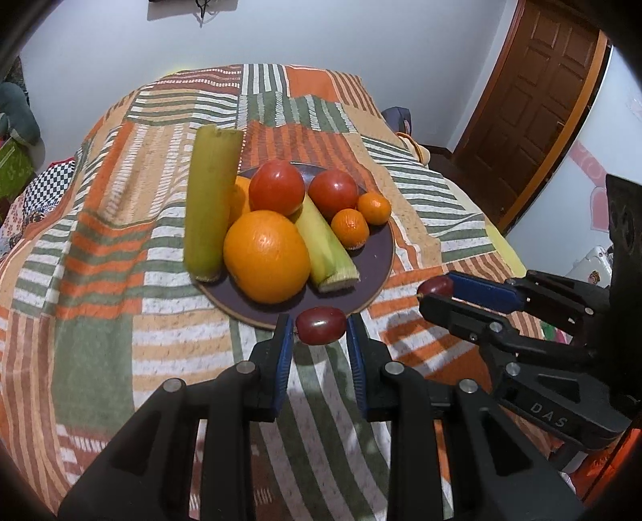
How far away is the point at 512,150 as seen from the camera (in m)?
1.33

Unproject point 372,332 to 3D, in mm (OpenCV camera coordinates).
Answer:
(40, 58, 184)

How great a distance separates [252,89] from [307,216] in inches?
15.02

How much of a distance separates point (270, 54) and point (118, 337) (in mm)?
1304

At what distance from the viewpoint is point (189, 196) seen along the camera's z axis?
14.3 centimetres

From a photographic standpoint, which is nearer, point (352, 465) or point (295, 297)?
point (352, 465)

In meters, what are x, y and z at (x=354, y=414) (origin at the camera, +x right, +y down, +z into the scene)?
(0.022, 0.107, 0.144)

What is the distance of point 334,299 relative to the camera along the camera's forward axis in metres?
0.19

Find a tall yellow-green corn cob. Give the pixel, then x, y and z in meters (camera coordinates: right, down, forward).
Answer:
(210, 200), at (-0.072, -0.038, 0.144)

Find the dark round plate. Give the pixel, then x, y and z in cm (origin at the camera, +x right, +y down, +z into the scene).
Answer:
[372,260], at (4.7, 0.2, 22.1)

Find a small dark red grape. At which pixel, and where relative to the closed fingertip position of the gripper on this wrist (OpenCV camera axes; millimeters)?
(321, 325), offset (0, -2, -13)

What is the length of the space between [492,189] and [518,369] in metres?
2.10

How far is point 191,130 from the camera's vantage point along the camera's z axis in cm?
30.0

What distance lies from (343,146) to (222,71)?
13.37 inches

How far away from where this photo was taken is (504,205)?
5.033ft

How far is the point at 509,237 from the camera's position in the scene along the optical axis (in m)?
1.06

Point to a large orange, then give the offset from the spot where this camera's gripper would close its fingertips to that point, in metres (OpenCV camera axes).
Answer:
[266, 257], offset (-0.034, -0.036, 0.020)

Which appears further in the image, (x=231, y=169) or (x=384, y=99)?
(x=384, y=99)

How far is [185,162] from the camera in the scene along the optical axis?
27.7 centimetres

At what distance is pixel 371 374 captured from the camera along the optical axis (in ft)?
0.26

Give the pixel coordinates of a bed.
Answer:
(100, 305)

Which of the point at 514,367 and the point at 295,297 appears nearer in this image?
the point at 514,367
